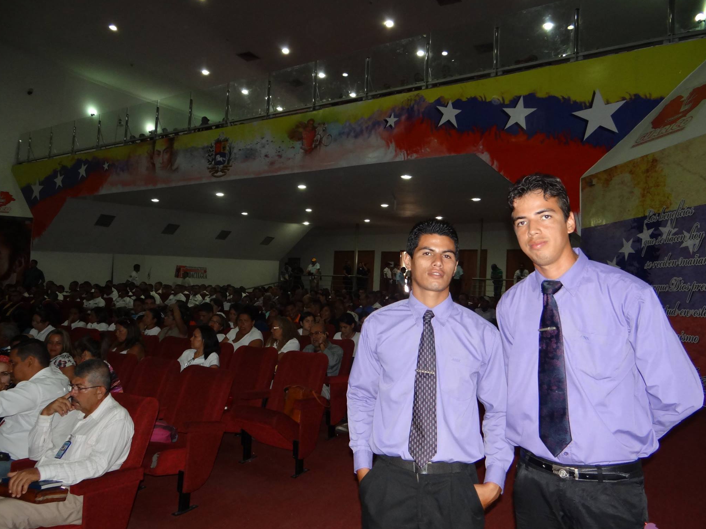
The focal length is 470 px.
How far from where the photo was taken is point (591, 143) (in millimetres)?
5880

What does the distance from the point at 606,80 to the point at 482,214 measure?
8.13 metres

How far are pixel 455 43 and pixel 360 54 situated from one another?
1.81m

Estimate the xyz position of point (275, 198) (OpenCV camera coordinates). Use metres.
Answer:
(-2.02, -1.72, 12.17)

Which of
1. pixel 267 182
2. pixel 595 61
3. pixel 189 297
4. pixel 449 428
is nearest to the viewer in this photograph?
pixel 449 428

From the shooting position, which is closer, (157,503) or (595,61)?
(157,503)

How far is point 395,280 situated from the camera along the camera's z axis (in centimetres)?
1587

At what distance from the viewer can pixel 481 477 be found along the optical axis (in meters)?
3.82

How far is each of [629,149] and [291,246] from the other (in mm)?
16252

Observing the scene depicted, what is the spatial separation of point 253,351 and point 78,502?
2.58 m

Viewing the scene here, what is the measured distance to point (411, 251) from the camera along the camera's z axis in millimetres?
1619

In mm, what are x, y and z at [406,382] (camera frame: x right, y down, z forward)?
(171, 374, 1493)

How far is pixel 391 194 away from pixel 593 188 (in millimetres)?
6484

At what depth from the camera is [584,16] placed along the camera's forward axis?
20.3 ft

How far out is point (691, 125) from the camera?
320cm

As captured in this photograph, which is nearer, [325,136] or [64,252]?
[325,136]

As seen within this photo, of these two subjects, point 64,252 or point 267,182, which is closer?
point 267,182

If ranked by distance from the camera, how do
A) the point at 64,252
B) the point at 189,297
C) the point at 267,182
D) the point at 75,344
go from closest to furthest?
the point at 75,344, the point at 267,182, the point at 189,297, the point at 64,252

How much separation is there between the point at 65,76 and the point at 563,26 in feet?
49.6

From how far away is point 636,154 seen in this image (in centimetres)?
397

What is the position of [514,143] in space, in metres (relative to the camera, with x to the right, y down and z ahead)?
(2.21, -1.66, 6.45)

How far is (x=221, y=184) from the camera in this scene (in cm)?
1051

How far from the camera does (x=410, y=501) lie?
4.54ft
